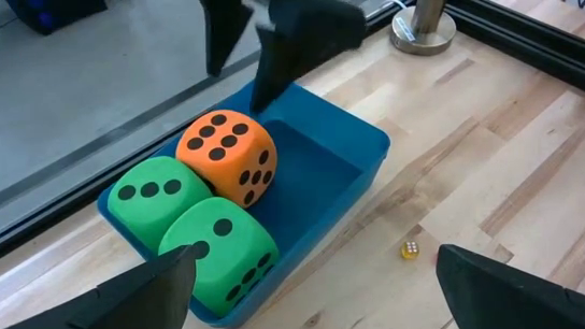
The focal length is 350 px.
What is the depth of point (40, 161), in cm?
163.3
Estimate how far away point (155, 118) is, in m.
1.735
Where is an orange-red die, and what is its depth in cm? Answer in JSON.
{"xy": [228, 158], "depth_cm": 33.5}
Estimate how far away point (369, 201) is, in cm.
39.6
